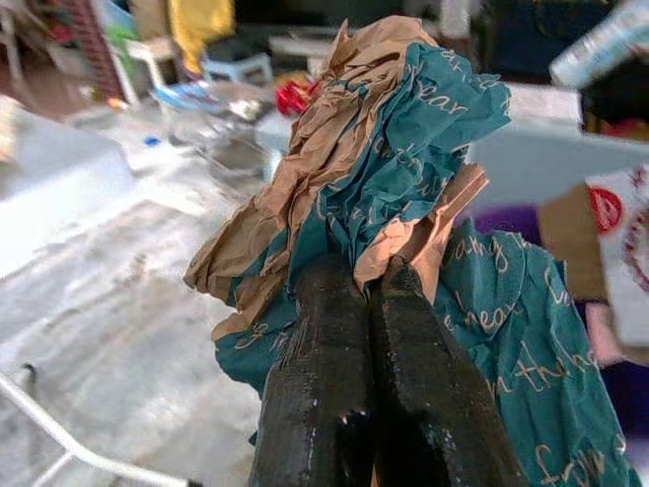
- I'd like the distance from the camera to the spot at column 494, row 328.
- 4.2 inches.
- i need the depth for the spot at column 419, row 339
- 2.5 inches.
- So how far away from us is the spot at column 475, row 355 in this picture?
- 4.1 inches.
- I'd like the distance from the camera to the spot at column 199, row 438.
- 35.0 inches.
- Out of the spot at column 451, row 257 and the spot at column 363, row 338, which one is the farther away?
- The spot at column 451, row 257.
